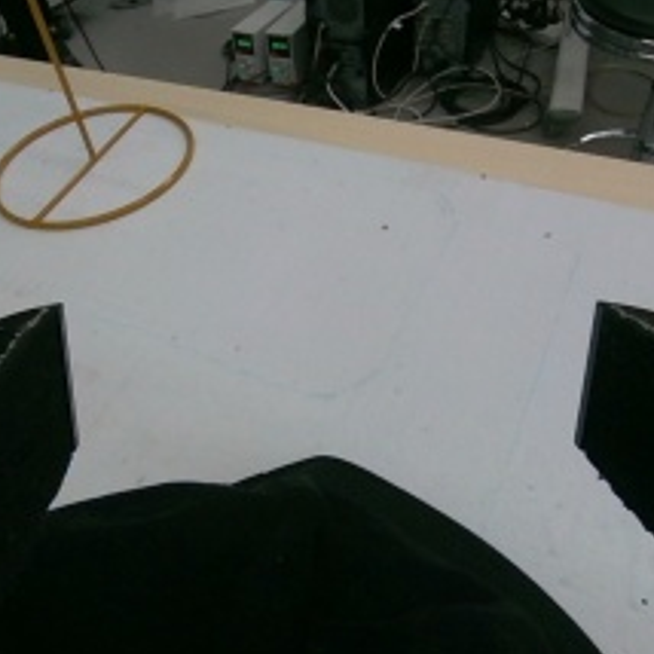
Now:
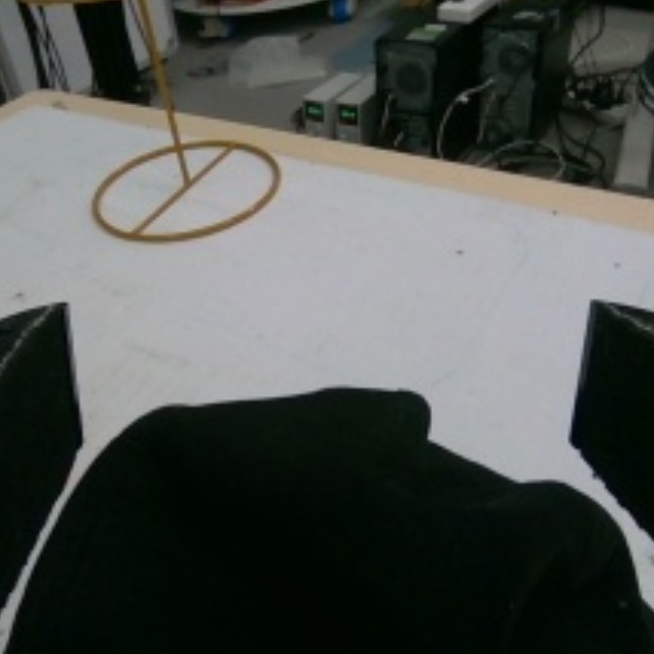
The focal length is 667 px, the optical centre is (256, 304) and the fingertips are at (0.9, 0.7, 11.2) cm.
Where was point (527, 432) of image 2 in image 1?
[455, 435]
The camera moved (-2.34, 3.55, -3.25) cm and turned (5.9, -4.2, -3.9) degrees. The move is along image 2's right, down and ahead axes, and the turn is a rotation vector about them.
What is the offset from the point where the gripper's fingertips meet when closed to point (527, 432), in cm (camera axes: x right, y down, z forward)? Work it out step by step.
Match in image 1: (455, 435)
Lens distortion: small
Without the rotation = (455, 435) rotated by (-5.9, 4.2, 3.9) degrees = (504, 528)
Disparity in y = 528 - 432 = 96 px
Pixels from centre = 528 - 304 = 224 px
Depth = (focal length × move down - pixels from centre × move ahead) / disparity = (667 × 3.55 - 224 × (-3.25)) / 96 = (2367.85 - (-728)) / 96 = 3095.85 / 96 = 32.2 cm
Right of the camera = (x - centre x) × depth / focal length = (527 - 256) × 32.2 / 667 = 13.1 cm
Down from the camera = (y - centre y) × depth / focal length = (432 - 304) × 32.2 / 667 = 6.2 cm
From the fingertips = (right, down, depth) - fingertips = (13.1, 6.2, 32.2) - (0.9, 0.7, 11.2) = (12.2, 5.5, 21.0) cm
Between the fingers? no
